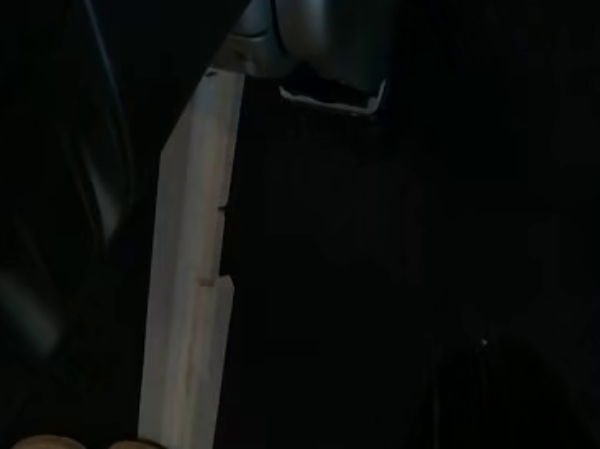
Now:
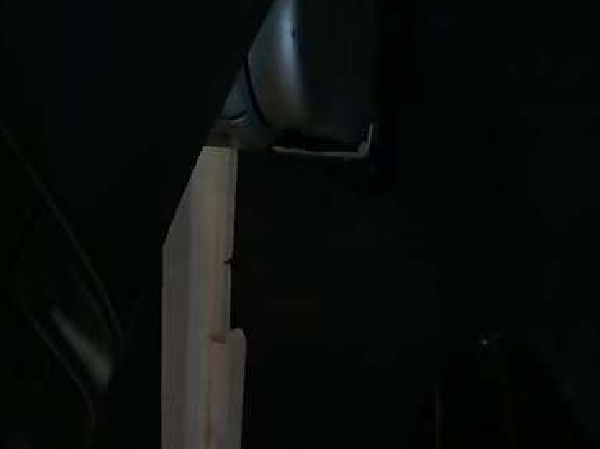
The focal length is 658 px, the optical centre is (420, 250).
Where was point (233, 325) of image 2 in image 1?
[222, 272]
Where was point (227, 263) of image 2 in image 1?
[221, 209]
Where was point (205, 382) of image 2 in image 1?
[190, 325]
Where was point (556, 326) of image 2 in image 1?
[541, 306]
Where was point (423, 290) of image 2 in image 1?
[415, 258]
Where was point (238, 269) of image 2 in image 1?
[231, 218]
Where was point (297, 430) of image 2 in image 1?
[277, 380]
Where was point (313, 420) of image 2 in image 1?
[294, 372]
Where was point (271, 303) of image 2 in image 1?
[262, 255]
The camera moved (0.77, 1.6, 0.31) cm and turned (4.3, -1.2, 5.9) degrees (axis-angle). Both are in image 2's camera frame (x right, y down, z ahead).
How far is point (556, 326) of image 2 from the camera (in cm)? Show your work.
Same point in image 1: (541, 306)
Lens distortion: small
Without the rotation = (541, 306) rotated by (-4.3, 1.2, -5.9) degrees = (564, 343)
Shift in y = 343 - 326 = 17 px
Pixels from centre = 343 - 250 = 93 px
Depth = (focal length · move down - pixels from centre · move ahead) / shift = (658 · 1.6 - 93 · 0.31) / 17 = (1052.8 - 28.83) / 17 = 1023.97 / 17 = 60.2 cm
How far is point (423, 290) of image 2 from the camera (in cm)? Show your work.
Same point in image 1: (415, 258)
Lens distortion: small
Without the rotation = (415, 258) rotated by (-4.3, 1.2, -5.9) degrees = (432, 307)
Shift in y = 307 - 290 = 17 px
Pixels from centre = 307 - 250 = 57 px
Depth = (focal length · move down - pixels from centre · move ahead) / shift = (658 · 1.6 - 57 · 0.31) / 17 = (1052.8 - 17.67) / 17 = 1035.13 / 17 = 60.9 cm
